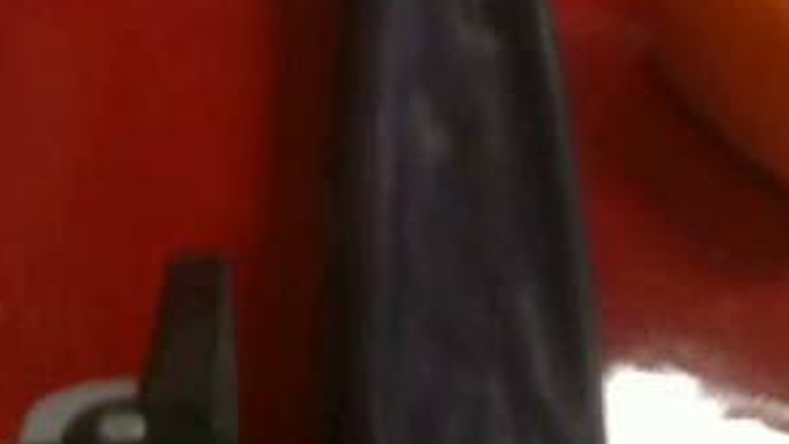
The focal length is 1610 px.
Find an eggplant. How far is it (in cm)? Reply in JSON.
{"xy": [469, 357], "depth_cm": 21.8}
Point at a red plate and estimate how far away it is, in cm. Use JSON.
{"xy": [17, 62], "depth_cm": 27.1}
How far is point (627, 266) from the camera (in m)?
0.27
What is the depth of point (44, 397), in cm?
24.2
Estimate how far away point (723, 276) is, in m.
0.27
